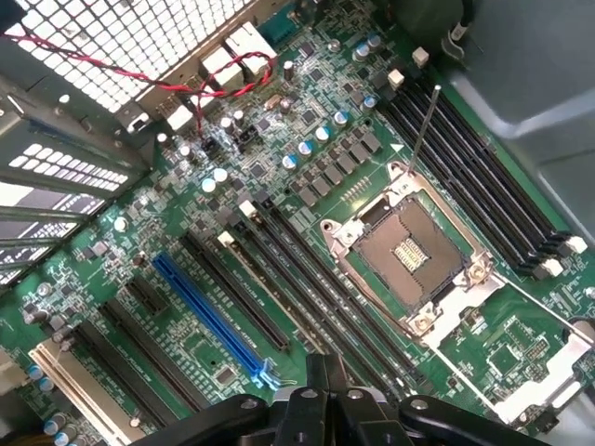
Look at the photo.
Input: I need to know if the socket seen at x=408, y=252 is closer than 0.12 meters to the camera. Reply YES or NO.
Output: NO
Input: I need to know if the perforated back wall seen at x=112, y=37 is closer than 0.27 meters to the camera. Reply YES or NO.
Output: YES
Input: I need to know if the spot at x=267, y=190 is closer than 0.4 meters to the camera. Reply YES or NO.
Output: YES
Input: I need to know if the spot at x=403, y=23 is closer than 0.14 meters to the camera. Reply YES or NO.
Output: NO
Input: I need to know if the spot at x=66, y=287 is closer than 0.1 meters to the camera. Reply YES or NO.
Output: NO
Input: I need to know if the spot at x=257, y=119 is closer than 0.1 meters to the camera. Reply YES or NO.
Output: NO
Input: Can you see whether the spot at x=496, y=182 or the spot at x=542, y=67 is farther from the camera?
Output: spot at x=496, y=182
